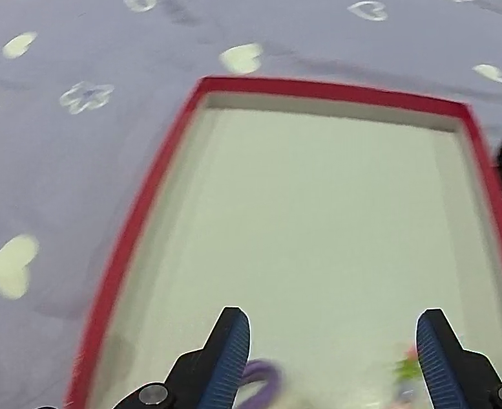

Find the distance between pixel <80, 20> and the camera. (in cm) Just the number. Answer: 37.0
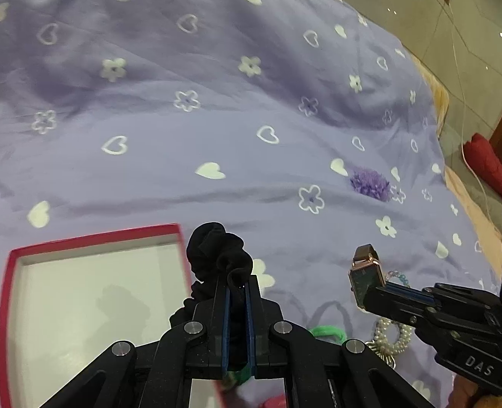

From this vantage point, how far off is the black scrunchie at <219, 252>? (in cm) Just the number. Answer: 12.4
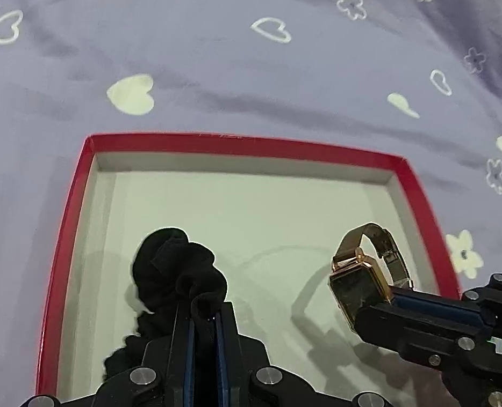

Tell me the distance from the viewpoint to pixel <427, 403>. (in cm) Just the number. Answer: 14.8
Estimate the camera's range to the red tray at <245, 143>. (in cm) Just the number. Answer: 20.0
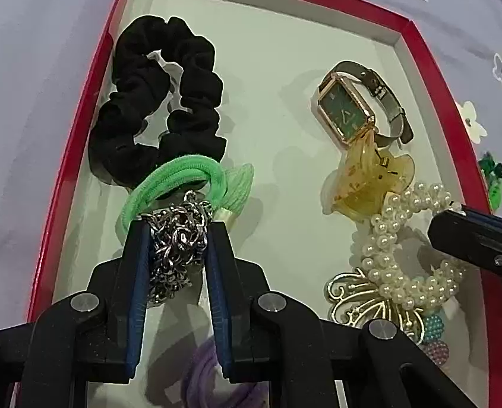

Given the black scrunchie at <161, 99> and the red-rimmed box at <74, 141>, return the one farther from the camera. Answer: black scrunchie
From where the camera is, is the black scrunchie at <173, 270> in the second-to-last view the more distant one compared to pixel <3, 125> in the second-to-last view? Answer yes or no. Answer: No
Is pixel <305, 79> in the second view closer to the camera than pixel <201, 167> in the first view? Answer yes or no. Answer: No
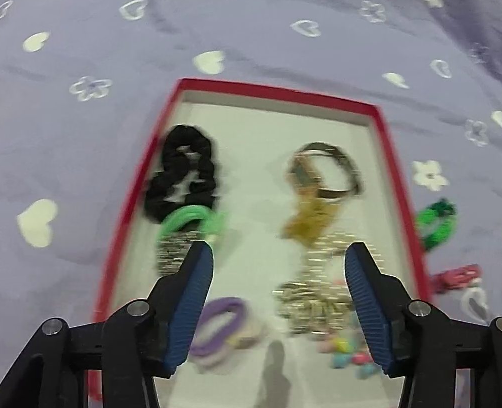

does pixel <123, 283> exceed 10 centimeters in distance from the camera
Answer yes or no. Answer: Yes
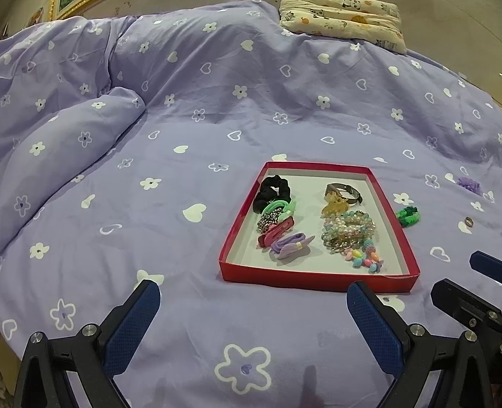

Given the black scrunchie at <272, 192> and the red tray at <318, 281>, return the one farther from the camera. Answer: black scrunchie
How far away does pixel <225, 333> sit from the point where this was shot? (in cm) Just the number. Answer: 16.1
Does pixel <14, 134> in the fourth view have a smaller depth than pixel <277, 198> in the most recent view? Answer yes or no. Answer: Yes
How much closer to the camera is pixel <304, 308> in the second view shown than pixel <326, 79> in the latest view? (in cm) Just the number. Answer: 35.4
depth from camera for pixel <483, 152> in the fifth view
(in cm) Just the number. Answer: 33.1
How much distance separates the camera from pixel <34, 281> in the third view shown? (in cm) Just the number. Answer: 13.5
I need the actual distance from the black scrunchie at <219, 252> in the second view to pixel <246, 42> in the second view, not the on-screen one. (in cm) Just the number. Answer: 41.3
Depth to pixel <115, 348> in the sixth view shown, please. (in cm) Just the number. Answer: 5.7
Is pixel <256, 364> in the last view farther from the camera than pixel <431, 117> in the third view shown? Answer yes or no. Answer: No
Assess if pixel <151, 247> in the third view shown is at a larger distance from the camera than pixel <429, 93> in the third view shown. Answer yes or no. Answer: No
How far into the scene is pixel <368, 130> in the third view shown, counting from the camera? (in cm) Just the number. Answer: 26.1
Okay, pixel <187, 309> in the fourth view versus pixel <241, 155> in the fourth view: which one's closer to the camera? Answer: pixel <187, 309> in the fourth view
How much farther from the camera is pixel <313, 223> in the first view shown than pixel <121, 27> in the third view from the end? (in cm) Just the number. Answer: 6.8
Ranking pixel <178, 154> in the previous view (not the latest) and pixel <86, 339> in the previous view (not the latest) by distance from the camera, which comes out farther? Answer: pixel <178, 154> in the previous view (not the latest)
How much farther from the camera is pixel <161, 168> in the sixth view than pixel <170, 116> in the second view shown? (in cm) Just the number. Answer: 11.9
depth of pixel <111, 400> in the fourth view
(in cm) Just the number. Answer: 11.2
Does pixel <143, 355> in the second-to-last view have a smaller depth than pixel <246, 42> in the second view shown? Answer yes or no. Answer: Yes
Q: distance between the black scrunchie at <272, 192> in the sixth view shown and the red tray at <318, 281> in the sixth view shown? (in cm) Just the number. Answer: 19.8
